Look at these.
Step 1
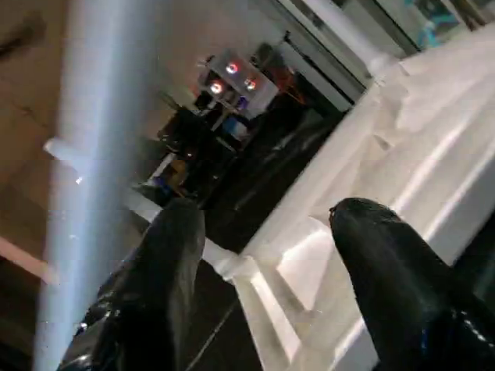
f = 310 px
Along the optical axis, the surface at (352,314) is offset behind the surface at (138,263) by 7.8 inches.
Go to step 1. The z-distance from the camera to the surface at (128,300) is 2.5 inches.
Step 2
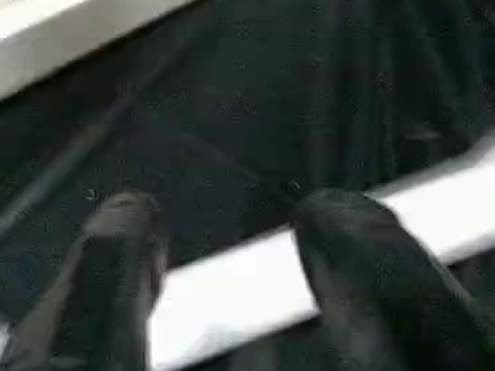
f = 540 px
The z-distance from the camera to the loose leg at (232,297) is 7.6 inches.
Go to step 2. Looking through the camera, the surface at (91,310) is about 2.7 inches away.
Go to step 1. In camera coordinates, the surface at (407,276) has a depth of 2.6 inches.
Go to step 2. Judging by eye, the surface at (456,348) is 2.7 inches from the camera.
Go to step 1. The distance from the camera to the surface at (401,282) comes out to 2.6 inches.
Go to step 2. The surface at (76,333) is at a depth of 2.5 inches.
